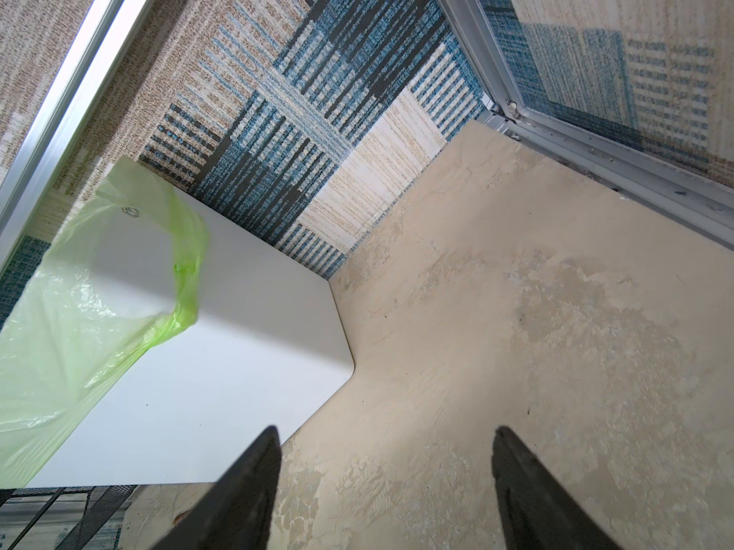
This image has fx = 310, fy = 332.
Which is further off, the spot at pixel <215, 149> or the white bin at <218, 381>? The spot at pixel <215, 149>.
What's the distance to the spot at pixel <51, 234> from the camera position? About 17.0in.
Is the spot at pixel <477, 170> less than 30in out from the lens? Yes.
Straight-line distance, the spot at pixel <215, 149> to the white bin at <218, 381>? About 11.0in.
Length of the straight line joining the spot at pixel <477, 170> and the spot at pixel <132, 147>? About 17.3in.
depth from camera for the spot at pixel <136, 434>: About 13.8in.
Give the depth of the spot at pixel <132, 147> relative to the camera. About 15.7in.
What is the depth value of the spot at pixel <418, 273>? About 16.5in.
